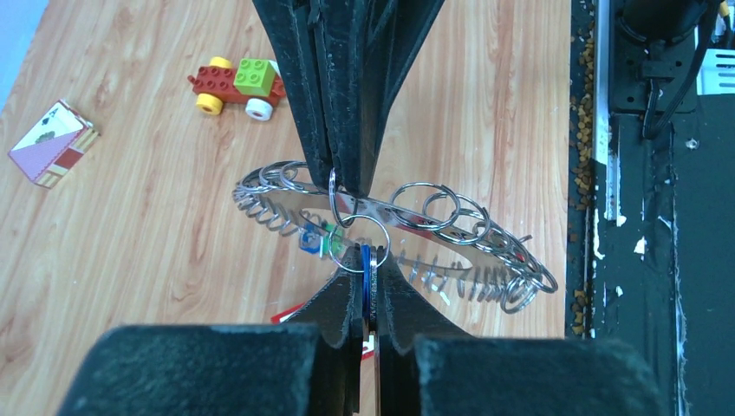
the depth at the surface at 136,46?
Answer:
The surface at 136,46 appears at a camera distance of 486 mm.
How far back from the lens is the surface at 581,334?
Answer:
From the lens, the surface at 581,334 is about 319 mm away.
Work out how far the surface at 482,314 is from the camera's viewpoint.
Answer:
The surface at 482,314 sits 330 mm from the camera.
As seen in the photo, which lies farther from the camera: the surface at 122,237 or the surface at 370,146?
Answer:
Given the surface at 122,237 and the surface at 370,146, the farther one from the lens is the surface at 122,237.
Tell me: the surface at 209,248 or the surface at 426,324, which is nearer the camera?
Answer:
For the surface at 209,248 versus the surface at 426,324, closer to the camera is the surface at 426,324.
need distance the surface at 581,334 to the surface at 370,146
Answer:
As the crow flies, the surface at 581,334 to the surface at 370,146 is 308 mm.
